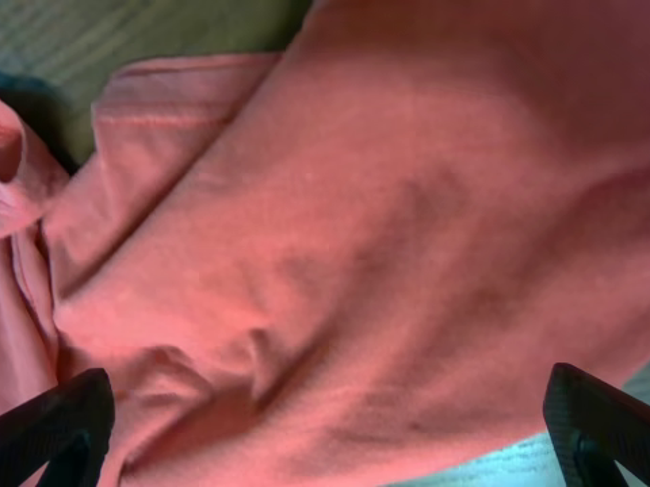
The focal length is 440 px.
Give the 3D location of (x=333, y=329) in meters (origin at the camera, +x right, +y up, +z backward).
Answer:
(0.003, -0.031, -0.161)

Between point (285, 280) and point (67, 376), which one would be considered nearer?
point (285, 280)

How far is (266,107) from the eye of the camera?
148 millimetres

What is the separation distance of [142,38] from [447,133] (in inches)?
4.53

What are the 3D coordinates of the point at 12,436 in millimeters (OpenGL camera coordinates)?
(-48, -29, -66)

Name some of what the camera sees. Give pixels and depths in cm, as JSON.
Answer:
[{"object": "cloth", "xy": [410, 230], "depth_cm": 15.8}]

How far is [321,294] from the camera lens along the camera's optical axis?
164 millimetres

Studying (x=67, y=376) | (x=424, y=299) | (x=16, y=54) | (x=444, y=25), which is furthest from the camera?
(x=67, y=376)

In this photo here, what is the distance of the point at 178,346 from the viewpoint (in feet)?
0.613

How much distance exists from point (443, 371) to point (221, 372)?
0.092 meters

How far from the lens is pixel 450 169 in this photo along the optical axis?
0.486 ft

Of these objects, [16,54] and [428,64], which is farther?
[16,54]

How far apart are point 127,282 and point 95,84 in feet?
0.260

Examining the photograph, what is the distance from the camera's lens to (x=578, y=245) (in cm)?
14.0

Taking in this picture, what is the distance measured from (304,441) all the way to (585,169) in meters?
0.134

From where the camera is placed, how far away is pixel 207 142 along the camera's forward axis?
0.164 meters

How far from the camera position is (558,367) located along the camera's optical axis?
9.2 cm

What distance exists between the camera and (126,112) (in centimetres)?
16.8
